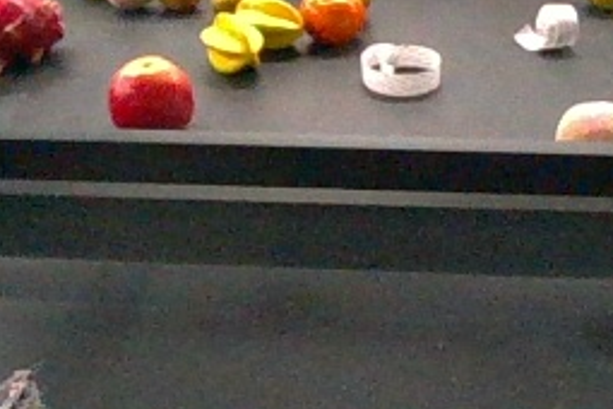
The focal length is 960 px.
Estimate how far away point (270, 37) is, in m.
1.222
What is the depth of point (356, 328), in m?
0.768
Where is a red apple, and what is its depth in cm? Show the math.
Location: (152, 85)
Edges: (109, 92), (193, 92)
Span in pixels = 193 - 109 = 84 px
Physical span: about 9.1 cm
Distance = focal length * physical span / span in pixels = 960 * 9.1 / 84 = 104.0 cm
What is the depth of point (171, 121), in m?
1.056
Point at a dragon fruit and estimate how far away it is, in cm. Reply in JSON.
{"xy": [8, 30], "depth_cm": 118.6}
